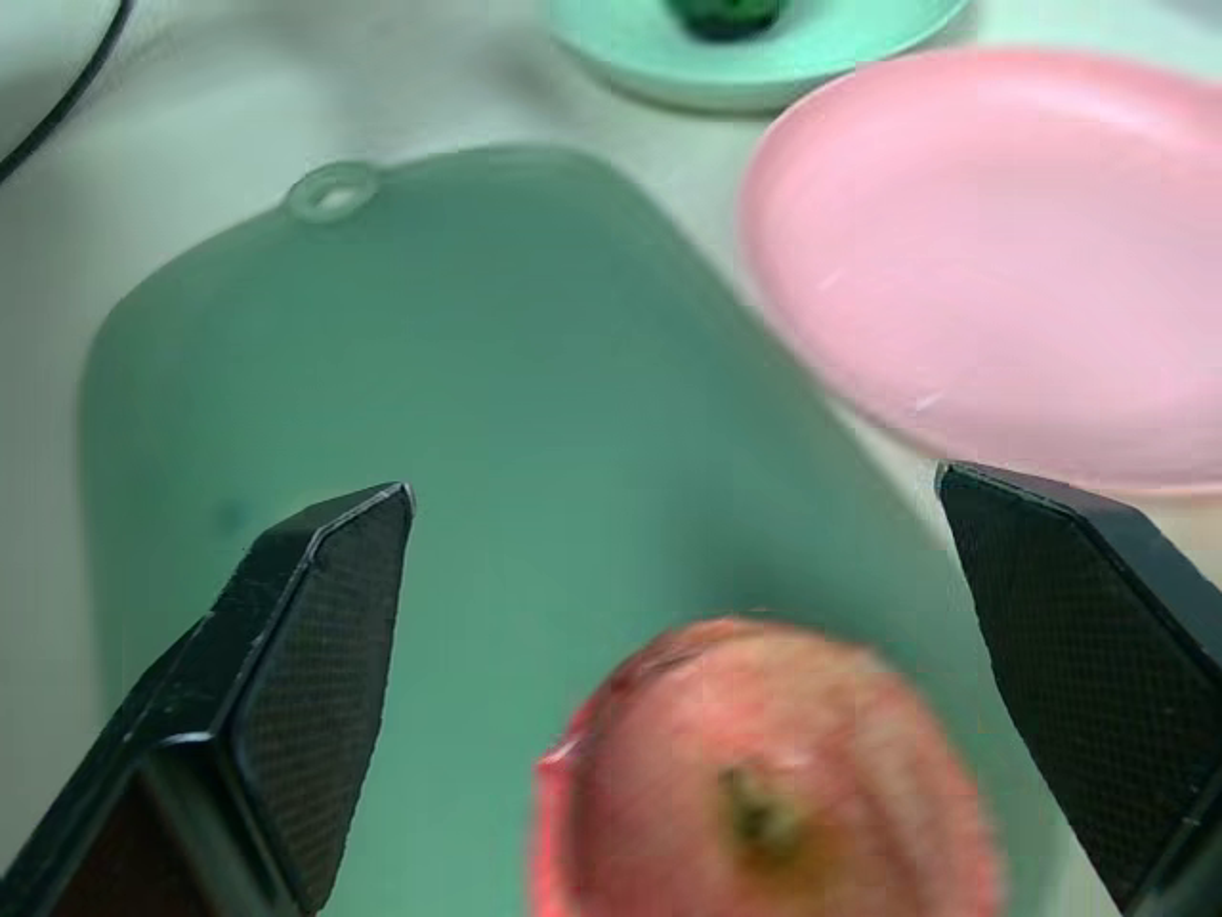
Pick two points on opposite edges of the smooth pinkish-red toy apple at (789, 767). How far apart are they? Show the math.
True span ≈ 7.0 cm
Edge pixels: (539, 767), (963, 767)
Apparent span = 963 - 539 = 424 px
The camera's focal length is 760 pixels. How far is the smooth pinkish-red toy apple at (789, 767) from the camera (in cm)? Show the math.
Depth = focal length * true span / apparent span = 760 * 7.0 / 424 = 12.5 cm
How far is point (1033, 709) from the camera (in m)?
0.080
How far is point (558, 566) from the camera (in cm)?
20.1
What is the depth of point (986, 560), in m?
0.090
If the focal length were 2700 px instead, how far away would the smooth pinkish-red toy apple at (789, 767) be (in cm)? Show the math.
Depth = focal length * true span / apparent span = 2700 * 7.0 / 424 = 44.6 cm
